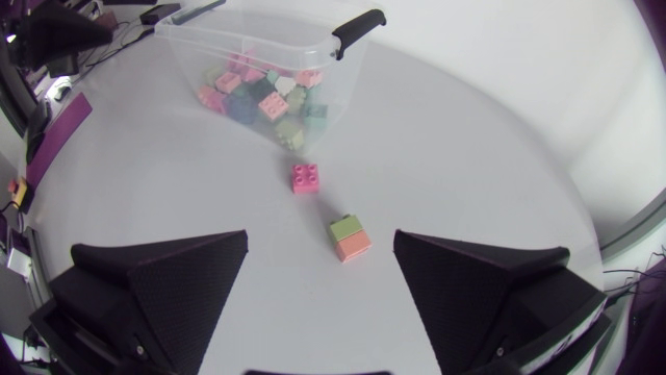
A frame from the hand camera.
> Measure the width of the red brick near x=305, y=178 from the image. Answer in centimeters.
3.1 cm
